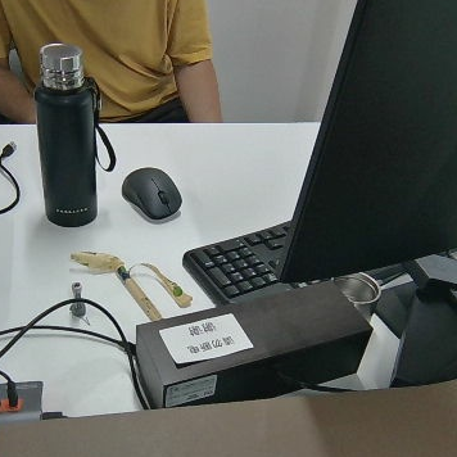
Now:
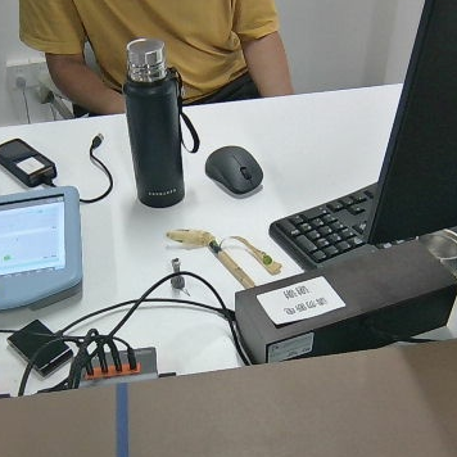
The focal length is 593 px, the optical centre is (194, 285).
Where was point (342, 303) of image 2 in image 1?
[249, 344]
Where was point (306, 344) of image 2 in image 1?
[208, 387]
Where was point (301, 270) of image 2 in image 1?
[212, 304]
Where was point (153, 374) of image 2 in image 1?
[36, 413]
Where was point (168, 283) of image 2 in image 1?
[65, 309]
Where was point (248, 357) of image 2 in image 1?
[146, 398]
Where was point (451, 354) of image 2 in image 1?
[357, 407]
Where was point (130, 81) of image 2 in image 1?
[42, 87]
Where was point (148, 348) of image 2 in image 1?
[34, 382]
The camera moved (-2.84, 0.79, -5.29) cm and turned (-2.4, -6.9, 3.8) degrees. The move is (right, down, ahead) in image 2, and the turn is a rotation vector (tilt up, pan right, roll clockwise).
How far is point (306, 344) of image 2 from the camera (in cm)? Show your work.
Match in image 1: (208, 387)
Lens distortion: small
Corrected for the turn = (208, 387) rotated by (2.4, 6.9, -3.8) degrees = (286, 359)
Disparity in x = 286 - 306 = -20 px
Pixels from centre = 286 - 194 = 92 px
Depth = (focal length × move right - pixels from centre × move ahead) / disparity = (593 × (-2.84) - 92 × (-5.29)) / (-20) = (-1684.12 - (-486.68)) / (-20) = -1197.44 / (-20) = 59.9 cm
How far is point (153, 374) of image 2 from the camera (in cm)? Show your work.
Match in image 1: (36, 413)
Lens distortion: small
Corrected for the turn = (36, 413) rotated by (2.4, 6.9, -3.8) degrees = (119, 392)
Disparity in x = 119 - 153 = -34 px
Pixels from centre = 119 - 194 = -75 px
Depth = (focal length × move right - pixels from centre × move ahead) / disparity = (593 × (-2.84) - (-75) × (-5.29)) / (-34) = (-1684.12 - 396.75) / (-34) = -2080.87 / (-34) = 61.2 cm
